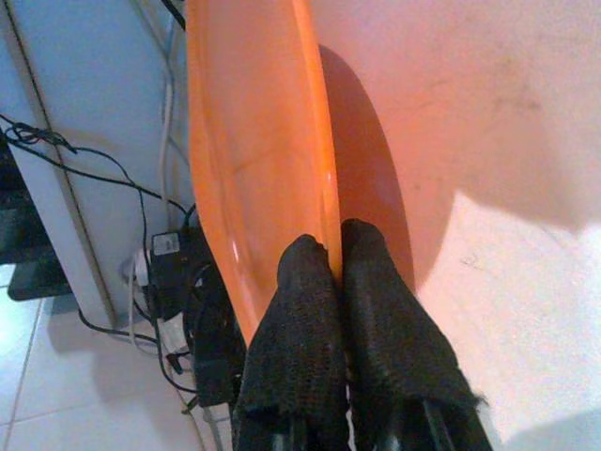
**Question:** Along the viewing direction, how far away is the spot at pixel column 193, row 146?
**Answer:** The picture puts the spot at pixel column 193, row 146 at a depth of 10.7 in.

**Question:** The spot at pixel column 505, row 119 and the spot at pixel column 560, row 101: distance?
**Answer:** From the spot at pixel column 505, row 119 to the spot at pixel column 560, row 101 it is 0.5 in.

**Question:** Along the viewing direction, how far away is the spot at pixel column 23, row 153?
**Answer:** Seen from the camera, the spot at pixel column 23, row 153 lies at a depth of 16.6 in.

